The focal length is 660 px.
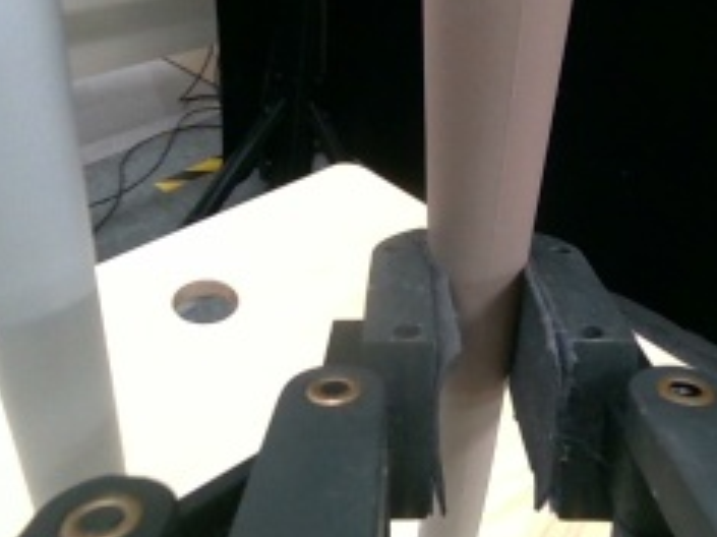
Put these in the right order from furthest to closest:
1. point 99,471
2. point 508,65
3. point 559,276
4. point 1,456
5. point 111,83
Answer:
point 111,83, point 1,456, point 99,471, point 559,276, point 508,65

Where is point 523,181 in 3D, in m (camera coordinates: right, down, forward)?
(0.021, -0.011, 0.082)

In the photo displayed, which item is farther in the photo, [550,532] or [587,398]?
[550,532]

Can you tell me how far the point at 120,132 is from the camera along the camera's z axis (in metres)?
1.878

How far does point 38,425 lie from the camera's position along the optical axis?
0.124 meters

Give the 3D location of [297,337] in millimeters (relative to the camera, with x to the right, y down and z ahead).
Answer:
(-45, 51, 506)

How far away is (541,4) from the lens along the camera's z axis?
0.067 metres

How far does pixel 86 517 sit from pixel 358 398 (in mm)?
27

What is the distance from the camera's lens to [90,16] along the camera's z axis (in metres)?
1.507

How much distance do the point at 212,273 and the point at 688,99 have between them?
89.8 centimetres

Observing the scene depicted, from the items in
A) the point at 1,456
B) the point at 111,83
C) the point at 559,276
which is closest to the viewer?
the point at 559,276

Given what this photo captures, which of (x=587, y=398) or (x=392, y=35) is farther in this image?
(x=392, y=35)

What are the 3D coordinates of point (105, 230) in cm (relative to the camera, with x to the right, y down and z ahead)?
(-59.3, -9.1, 160.4)

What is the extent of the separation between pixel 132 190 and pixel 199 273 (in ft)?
4.225

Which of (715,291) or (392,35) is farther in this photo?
(392,35)

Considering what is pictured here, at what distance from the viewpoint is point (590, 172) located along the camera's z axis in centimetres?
124.7

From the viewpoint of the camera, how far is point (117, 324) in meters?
0.491

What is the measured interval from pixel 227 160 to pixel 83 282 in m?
1.606

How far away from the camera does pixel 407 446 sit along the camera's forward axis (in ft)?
0.251

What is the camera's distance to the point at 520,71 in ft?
0.234

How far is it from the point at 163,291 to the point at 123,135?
4.968ft

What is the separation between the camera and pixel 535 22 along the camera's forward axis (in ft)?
0.223

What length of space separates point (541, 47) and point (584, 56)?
1.199 m
